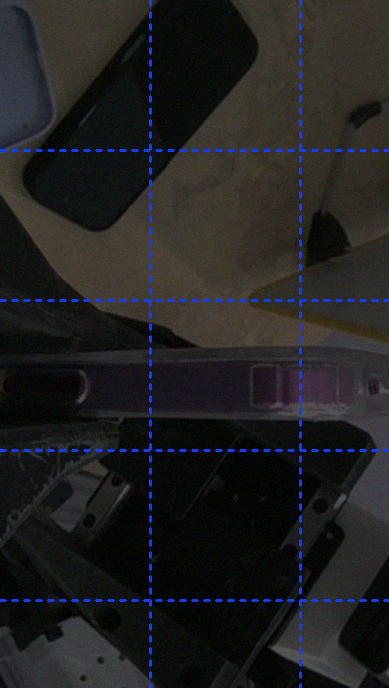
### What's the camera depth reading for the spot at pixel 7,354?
About 11.7cm.

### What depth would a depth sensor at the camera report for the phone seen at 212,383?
About 10.7cm.

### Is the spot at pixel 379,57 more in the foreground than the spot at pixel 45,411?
No.

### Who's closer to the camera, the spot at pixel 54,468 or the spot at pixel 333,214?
The spot at pixel 54,468.

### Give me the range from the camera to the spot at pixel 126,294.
About 55.4cm.

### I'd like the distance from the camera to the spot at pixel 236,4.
About 42.4cm.

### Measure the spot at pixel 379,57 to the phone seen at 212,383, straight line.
About 48.3cm.

